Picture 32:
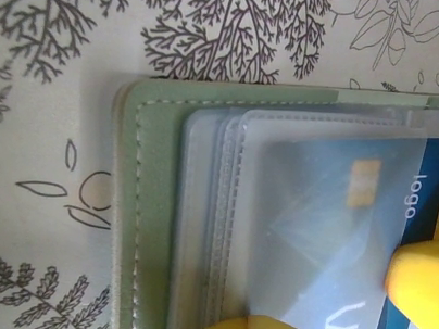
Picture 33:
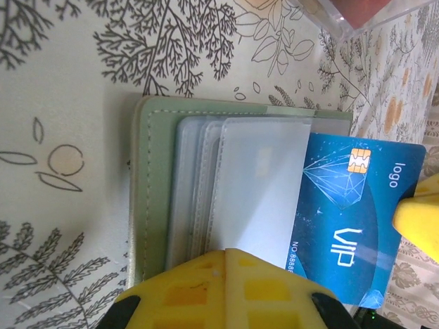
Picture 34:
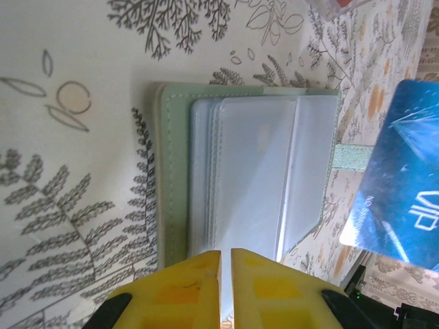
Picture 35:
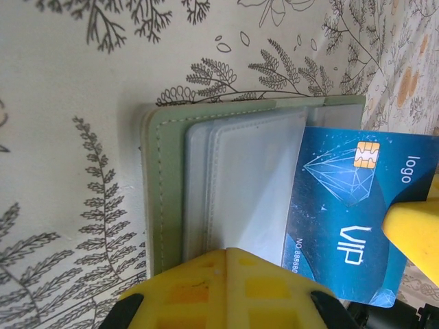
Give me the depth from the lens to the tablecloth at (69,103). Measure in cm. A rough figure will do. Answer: 6
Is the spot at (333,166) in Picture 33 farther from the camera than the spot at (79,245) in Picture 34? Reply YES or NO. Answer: YES
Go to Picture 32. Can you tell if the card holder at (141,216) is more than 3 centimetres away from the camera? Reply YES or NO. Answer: YES
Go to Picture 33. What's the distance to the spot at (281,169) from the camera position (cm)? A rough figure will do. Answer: 11
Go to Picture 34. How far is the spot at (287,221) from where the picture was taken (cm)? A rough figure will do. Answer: 15
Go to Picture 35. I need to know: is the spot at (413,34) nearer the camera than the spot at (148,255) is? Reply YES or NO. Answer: NO
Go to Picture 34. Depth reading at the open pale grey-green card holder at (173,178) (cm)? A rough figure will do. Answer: 8
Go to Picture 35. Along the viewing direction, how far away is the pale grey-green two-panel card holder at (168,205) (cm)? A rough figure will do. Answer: 8
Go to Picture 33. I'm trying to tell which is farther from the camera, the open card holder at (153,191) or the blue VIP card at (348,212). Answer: blue VIP card
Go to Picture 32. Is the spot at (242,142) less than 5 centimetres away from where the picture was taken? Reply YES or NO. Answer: NO
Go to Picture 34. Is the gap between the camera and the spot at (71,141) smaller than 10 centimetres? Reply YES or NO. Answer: YES
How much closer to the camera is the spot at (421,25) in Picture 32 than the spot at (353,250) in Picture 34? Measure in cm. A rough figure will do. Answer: 28
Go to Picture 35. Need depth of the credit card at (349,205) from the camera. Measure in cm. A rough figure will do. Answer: 12
